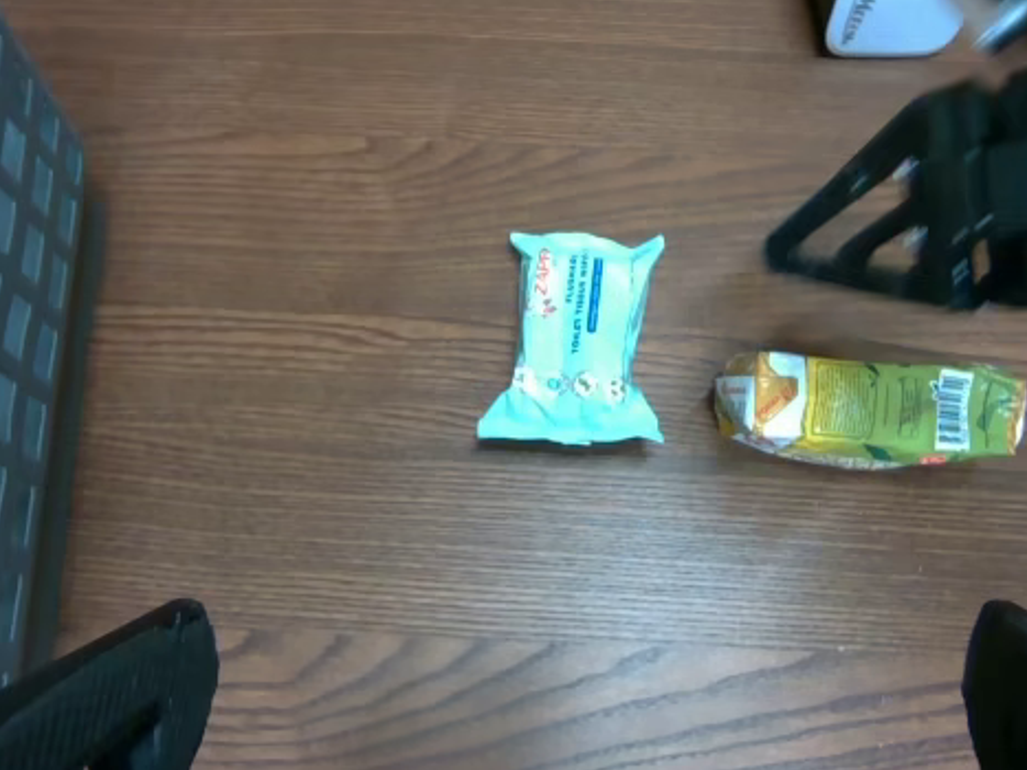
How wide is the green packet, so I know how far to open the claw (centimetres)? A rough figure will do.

5

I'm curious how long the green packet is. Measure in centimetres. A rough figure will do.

14

